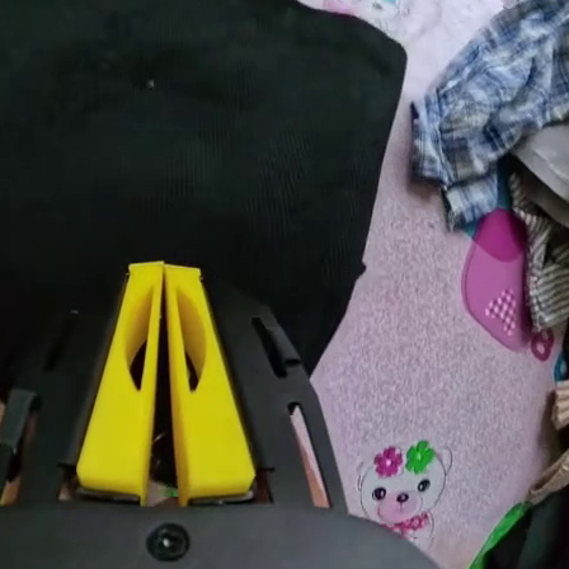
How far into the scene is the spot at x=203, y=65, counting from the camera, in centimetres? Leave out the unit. 25
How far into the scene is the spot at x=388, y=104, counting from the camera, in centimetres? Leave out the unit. 31
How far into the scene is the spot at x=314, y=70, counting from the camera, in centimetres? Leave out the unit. 29
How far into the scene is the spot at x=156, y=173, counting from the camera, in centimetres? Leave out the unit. 22
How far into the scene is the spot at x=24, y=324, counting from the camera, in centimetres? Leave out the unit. 19
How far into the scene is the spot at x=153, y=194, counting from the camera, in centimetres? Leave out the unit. 22
